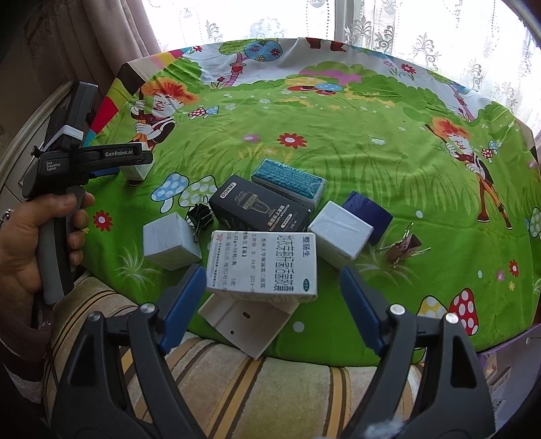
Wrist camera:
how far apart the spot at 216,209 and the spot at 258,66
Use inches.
16.9 in
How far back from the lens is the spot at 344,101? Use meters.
0.330 m
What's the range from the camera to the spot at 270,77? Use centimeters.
40.5 cm
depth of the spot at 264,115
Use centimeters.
31.3 cm
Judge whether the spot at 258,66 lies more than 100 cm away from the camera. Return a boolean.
False
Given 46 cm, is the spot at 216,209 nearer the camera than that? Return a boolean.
True
